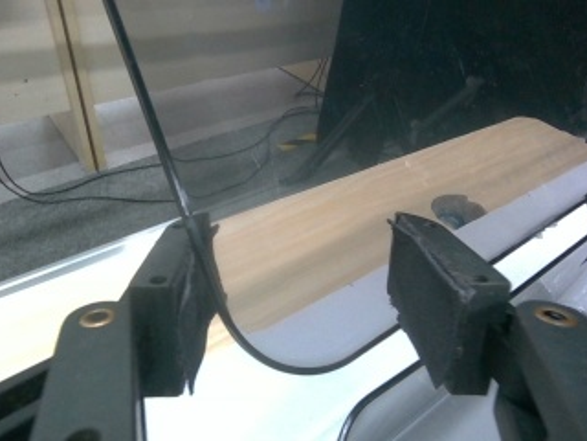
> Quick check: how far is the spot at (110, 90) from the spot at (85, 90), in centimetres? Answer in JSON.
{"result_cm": 7.6}
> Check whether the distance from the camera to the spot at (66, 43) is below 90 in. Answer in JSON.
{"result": true}
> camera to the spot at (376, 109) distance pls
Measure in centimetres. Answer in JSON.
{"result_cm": 17.6}
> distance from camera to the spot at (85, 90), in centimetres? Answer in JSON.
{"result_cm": 112.0}
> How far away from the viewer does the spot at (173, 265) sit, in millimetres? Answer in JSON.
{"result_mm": 82}
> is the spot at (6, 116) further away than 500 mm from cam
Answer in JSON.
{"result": true}
